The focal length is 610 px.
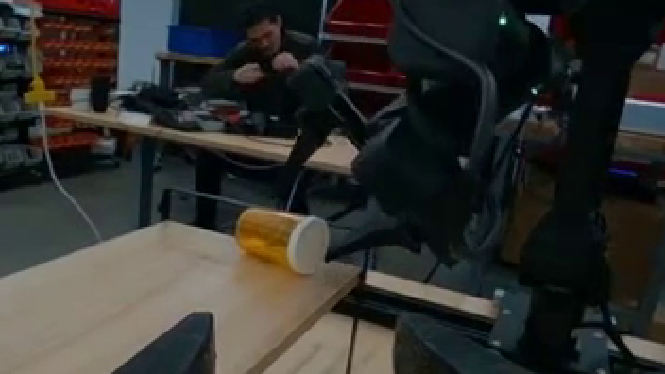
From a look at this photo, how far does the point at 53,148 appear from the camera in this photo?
167.90 inches

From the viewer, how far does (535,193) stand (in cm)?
260.2

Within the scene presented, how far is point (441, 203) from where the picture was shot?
41.9 cm

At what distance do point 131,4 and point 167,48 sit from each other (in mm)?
540

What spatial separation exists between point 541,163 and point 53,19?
3.503 m

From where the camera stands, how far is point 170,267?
463mm

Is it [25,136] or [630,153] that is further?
[25,136]

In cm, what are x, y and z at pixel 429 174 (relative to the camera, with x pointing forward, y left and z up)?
(41.5, -6.2, 0.7)

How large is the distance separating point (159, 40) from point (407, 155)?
5269 millimetres

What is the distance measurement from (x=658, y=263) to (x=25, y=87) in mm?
3840

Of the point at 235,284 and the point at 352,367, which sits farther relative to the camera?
the point at 352,367

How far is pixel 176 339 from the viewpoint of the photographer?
3.47 inches

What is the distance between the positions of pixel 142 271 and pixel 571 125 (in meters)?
0.449

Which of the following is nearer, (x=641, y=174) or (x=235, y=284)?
(x=235, y=284)

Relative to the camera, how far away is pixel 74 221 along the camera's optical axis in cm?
347.1

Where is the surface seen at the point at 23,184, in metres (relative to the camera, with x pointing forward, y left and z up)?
(4.073, 2.168, 0.027)

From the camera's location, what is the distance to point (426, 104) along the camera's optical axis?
0.422m

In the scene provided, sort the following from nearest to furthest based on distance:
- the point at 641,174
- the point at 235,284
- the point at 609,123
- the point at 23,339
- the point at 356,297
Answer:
the point at 23,339
the point at 235,284
the point at 609,123
the point at 356,297
the point at 641,174

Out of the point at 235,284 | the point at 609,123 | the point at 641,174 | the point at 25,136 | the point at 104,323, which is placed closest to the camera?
the point at 104,323

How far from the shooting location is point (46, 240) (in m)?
3.120

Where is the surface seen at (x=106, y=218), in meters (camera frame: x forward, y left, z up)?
(3.566, 1.369, -0.186)

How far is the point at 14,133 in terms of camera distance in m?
4.058

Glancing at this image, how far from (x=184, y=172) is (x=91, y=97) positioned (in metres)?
1.246
